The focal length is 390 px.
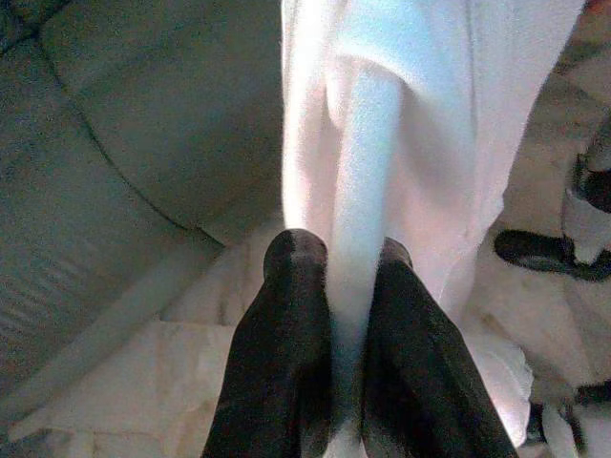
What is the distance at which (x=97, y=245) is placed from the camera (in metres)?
0.488

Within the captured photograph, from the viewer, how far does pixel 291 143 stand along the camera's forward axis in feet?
0.330

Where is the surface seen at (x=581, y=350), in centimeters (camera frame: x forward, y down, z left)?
(63.5, 20.4, -45.7)

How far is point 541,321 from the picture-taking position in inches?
26.15

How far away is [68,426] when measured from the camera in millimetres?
842

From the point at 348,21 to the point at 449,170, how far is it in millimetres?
44

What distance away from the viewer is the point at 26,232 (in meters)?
0.472

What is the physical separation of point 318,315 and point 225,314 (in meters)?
0.802

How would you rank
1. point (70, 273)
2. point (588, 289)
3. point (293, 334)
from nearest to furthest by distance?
point (293, 334), point (70, 273), point (588, 289)

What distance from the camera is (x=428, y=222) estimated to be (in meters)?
0.114

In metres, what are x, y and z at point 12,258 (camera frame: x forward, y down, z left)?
(0.469, 0.037, 0.359)

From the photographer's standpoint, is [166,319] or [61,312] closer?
[61,312]

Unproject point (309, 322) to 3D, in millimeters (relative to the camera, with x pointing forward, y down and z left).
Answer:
(61, 15, 0)

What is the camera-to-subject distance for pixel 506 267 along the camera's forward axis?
2.328 feet

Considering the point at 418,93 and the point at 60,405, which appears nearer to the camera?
the point at 418,93

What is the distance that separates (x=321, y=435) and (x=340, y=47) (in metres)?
0.067

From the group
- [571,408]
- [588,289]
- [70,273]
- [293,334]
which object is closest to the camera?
[293,334]

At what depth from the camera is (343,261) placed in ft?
0.213

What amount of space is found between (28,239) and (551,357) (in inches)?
31.36

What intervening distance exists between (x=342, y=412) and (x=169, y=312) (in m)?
0.844

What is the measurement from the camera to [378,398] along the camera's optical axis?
0.062m

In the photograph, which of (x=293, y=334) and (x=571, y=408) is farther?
(x=571, y=408)
